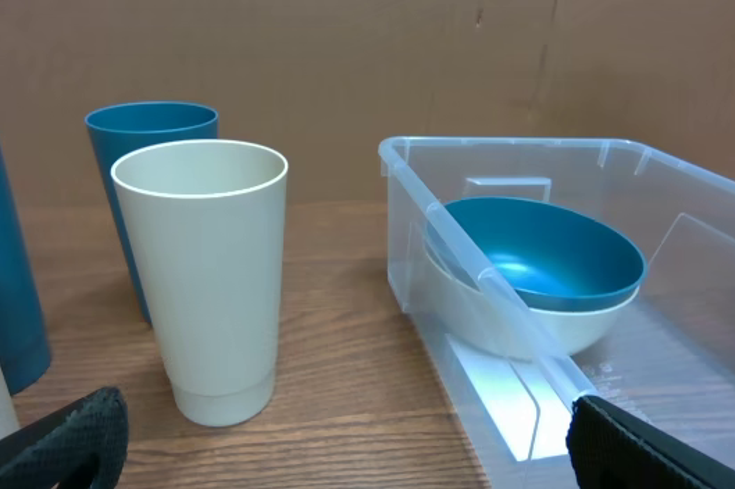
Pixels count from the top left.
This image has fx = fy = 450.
Estimate how much forward motion is left before the fingertips draw even with the container located at [688, 363]. Measure in cm. Tell me briefly. I'd say 21.9cm.
fingertips—the white bowl located at [577, 325] distance? Measure in cm. Tell me briefly. That's about 25.9cm.
The blue bowl located at [567, 261]: how far in front of the fingers, along the direction the hand points? Measure in cm. Tell me briefly. The blue bowl located at [567, 261] is 29.2cm ahead.
State whether the container located at [688, 363] appears left or right of the gripper. Tell me briefly. My answer: right.
what's the side-to-side gap from the fingers to the blue bowl located at [567, 261]
Measure in cm. Tell me briefly. Something like 19.5cm right.
